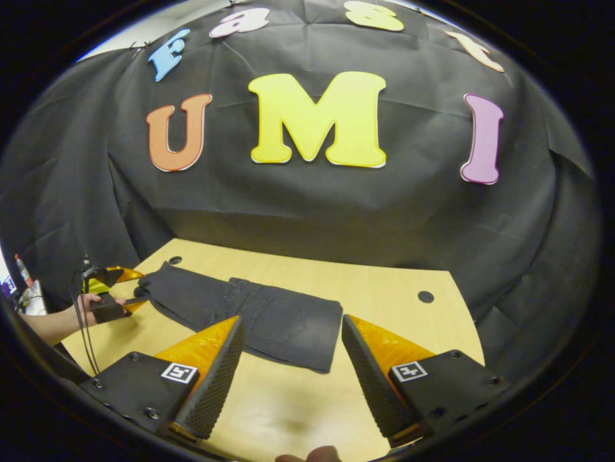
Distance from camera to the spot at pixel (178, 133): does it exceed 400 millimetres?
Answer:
Yep
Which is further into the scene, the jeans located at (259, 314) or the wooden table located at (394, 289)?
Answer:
The wooden table
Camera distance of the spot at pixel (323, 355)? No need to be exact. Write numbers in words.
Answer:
Three hundred sixty-five millimetres
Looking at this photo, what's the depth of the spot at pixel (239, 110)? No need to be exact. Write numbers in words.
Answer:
Five hundred five millimetres
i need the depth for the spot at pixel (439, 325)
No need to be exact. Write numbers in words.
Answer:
Four hundred twenty-one millimetres
